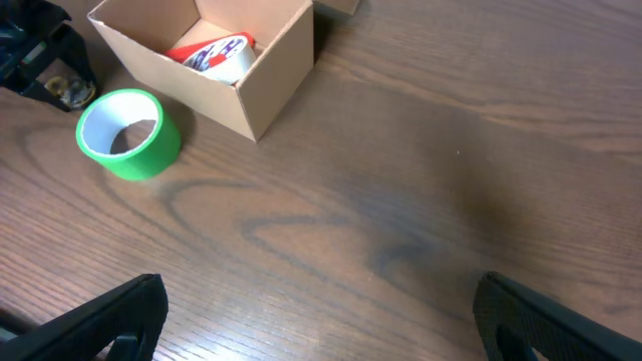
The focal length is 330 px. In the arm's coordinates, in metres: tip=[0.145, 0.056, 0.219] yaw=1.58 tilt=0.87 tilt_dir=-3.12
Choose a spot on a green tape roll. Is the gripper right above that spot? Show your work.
Green tape roll: pixel (125, 106)
Going straight down, the gripper lands at: (321, 321)
Offset right in the picture: about -0.221 m
Offset up in the picture: about 0.218 m
Picture right, in the arm's axes = (cos(yaw), sin(yaw)) = (cos(1.58), sin(1.58)) = (-0.009, 1.000)
Picture up, in the arm's axes = (-sin(yaw), cos(yaw)) = (-1.000, -0.009)
Move = offset right * picture right + offset up * picture up = -0.221 * (-0.009, 1.000) + 0.218 * (-1.000, -0.009) = (-0.216, -0.223) m
Target = tip + move = (0.145, 0.056) + (-0.216, -0.223) = (-0.071, -0.167) m
Distance to move = sqrt((-0.216)^2 + (-0.223)^2) = 0.310 m
Lined up (within 0.02 m)? 0.310 >= 0.02, so no
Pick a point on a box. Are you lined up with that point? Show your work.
Box: pixel (145, 26)
Going straight down, the gripper lands at: (321, 321)
Offset right in the picture: about -0.209 m
Offset up in the picture: about 0.317 m
Picture right, in the arm's axes = (cos(yaw), sin(yaw)) = (cos(1.58), sin(1.58)) = (-0.009, 1.000)
Picture up, in the arm's axes = (-sin(yaw), cos(yaw)) = (-1.000, -0.009)
Move = offset right * picture right + offset up * picture up = -0.209 * (-0.009, 1.000) + 0.317 * (-1.000, -0.009) = (-0.315, -0.212) m
Target = tip + move = (0.145, 0.056) + (-0.315, -0.212) = (-0.170, -0.156) m
Distance to move = sqrt((-0.315)^2 + (-0.212)^2) = 0.380 m
Lined up (within 0.02 m)? 0.380 >= 0.02, so no
